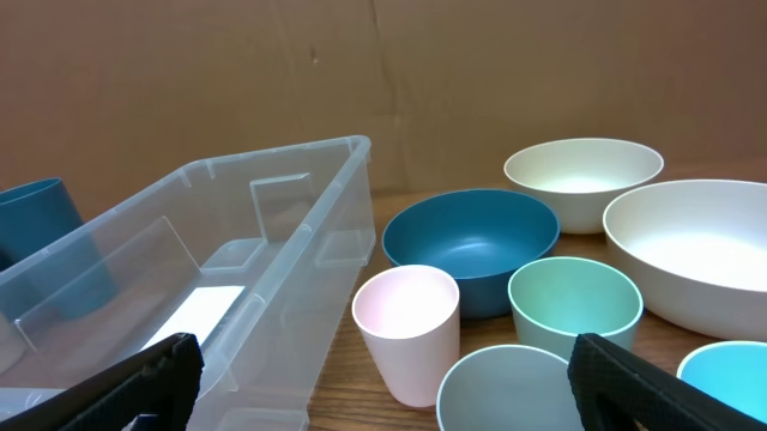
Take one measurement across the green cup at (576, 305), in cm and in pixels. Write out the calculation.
Actual size: about 7.4 cm
Endpoints: (513, 316), (640, 296)
Size in the image = sqrt((640 - 513)^2 + (316 - 296)^2) = 129 px
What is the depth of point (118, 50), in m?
0.61
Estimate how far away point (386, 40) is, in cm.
54.3
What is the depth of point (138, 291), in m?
0.44
